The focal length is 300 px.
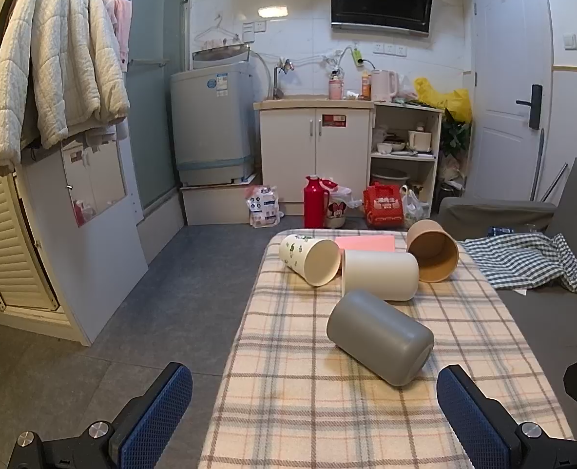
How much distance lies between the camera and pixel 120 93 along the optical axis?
833mm

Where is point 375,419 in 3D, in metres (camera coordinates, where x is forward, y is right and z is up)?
(0.238, 0.082, -0.175)

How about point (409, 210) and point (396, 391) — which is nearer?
point (396, 391)

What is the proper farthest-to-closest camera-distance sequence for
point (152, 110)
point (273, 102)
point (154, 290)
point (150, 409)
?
point (273, 102), point (152, 110), point (154, 290), point (150, 409)

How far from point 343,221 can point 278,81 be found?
1.18 metres

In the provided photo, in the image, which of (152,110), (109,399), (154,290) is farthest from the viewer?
(152,110)

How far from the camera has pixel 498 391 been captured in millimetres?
239

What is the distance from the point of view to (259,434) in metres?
0.23

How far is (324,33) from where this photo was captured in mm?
1884

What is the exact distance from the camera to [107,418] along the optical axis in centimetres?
70.3

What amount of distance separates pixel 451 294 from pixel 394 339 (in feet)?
0.70

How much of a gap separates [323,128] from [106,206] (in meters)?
1.32

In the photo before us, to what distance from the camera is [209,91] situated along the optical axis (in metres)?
1.67

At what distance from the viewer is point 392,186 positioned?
1.85 m

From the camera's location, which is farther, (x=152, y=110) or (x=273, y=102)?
(x=273, y=102)

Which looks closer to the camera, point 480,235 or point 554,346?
point 554,346

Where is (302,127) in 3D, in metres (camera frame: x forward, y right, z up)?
(1.836, 0.078, 0.690)

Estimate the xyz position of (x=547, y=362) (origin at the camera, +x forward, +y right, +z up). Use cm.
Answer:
(45.5, 60.4, -27.2)

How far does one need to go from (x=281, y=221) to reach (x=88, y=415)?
5.245 feet

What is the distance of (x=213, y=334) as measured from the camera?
1.08m

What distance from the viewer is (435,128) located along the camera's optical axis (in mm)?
1822

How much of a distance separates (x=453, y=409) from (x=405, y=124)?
220.3 centimetres

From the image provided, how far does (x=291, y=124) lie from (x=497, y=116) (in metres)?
1.33
